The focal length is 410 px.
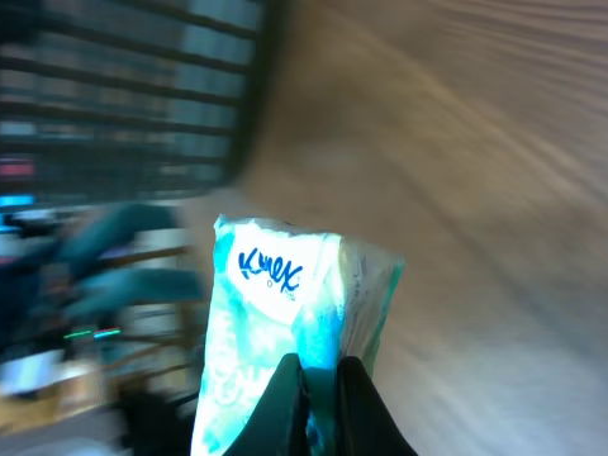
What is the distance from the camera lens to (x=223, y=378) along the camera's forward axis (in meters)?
0.104

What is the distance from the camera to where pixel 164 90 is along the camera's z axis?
16.31 inches

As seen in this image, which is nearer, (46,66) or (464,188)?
(464,188)

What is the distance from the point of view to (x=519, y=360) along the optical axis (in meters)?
0.237

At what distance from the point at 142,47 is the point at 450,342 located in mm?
362

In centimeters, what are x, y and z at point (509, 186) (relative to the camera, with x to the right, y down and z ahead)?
(12.7, -2.5, 24.4)

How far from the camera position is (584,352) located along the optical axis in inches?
8.18

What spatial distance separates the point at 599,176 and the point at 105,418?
1.373 feet

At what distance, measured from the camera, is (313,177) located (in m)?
0.415

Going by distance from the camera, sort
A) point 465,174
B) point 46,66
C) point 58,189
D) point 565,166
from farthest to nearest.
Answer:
point 58,189
point 46,66
point 465,174
point 565,166

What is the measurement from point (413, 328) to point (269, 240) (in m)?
0.238

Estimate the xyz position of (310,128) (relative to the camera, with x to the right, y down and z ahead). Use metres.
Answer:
(0.008, -0.102, 0.421)

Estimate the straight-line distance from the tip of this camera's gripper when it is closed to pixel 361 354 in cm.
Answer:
0.9

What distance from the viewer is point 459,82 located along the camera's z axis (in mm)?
275

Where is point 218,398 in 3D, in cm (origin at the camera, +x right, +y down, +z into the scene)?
(-2.1, 4.3, 10.4)

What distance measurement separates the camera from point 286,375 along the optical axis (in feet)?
0.265

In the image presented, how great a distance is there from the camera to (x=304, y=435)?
0.079 metres

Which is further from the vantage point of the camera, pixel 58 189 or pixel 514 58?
pixel 58 189

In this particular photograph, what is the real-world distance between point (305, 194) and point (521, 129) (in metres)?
0.229

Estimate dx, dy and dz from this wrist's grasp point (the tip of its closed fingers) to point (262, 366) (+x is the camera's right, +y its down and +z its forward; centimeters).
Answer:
(-1.6, -0.2, 0.1)

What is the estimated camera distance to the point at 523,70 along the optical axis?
0.237 metres

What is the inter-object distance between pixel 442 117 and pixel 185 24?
10.10 inches

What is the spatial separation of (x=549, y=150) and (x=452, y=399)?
175 mm

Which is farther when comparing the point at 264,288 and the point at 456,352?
the point at 456,352

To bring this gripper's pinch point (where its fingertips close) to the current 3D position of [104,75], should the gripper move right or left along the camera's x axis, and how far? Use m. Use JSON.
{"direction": "left", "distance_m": 0.185}

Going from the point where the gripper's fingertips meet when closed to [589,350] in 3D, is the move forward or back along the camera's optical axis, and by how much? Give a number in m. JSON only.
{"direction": "forward", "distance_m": 0.111}

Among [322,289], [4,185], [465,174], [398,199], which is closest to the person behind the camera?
[322,289]
